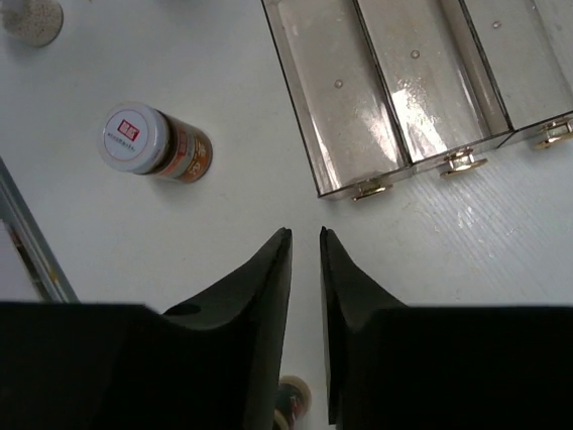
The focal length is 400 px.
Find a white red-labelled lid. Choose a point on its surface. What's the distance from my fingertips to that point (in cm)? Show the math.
Where the fingertips would meet: pixel (306, 237), depth ≈ 14.9 cm
White red-labelled lid: pixel (135, 134), depth ≈ 32.9 cm
Forward = object depth − fingertip depth = 32.9 − 14.9 = 18.0 cm
Right of the fingertips ≈ -15.1 cm
Down from the fingertips ≈ -6.6 cm
Total distance = √(forward² + right² + down²) = √(18.0² + (-15.1)² + (-6.6)²) = 24.4 cm
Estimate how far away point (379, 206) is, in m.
0.376
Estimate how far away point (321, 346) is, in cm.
37.6
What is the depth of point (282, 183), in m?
0.399
